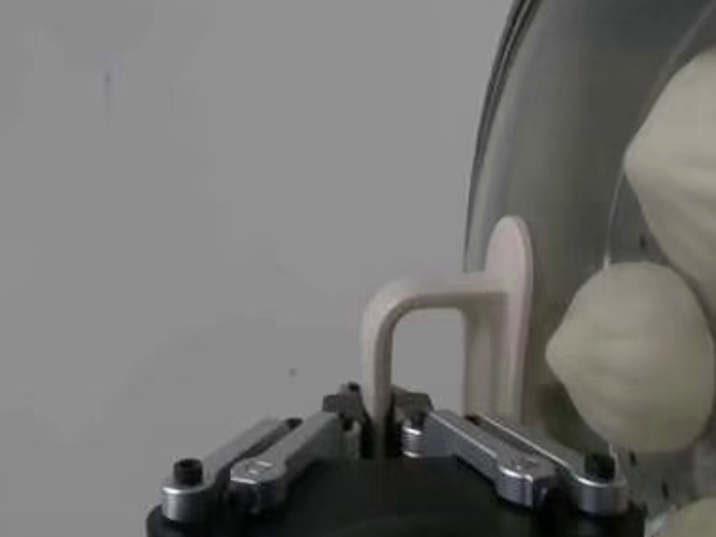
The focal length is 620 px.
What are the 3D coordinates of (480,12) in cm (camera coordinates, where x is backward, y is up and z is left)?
(-46.3, 19.2, -9.2)

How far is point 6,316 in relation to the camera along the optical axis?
0.475m

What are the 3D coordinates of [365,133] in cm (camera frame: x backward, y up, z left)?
(-47.0, 10.3, -0.5)

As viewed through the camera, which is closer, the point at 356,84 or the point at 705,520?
the point at 705,520

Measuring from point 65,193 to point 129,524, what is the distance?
269 millimetres

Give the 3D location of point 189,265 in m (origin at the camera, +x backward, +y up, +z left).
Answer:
(-0.476, 0.002, 0.130)

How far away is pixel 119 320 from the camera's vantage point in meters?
0.479

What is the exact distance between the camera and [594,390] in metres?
0.247

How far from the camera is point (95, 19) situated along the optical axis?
0.450 metres

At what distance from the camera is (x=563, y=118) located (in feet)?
0.881

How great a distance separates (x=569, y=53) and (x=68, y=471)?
1.545ft

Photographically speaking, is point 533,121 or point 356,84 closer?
point 533,121

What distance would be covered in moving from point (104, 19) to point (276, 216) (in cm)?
19.3

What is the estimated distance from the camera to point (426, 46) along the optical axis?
46.4 cm

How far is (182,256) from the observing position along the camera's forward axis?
0.475 metres

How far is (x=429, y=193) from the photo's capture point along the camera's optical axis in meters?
0.479

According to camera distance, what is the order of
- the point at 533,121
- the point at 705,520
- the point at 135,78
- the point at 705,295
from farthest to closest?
the point at 135,78 → the point at 533,121 → the point at 705,295 → the point at 705,520

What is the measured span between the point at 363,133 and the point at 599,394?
285 mm

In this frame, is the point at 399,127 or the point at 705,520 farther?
the point at 399,127

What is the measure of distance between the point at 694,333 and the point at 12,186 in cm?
46.1

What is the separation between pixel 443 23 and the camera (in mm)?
463

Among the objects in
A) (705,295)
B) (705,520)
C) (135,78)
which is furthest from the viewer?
(135,78)

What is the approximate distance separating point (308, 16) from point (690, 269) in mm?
351
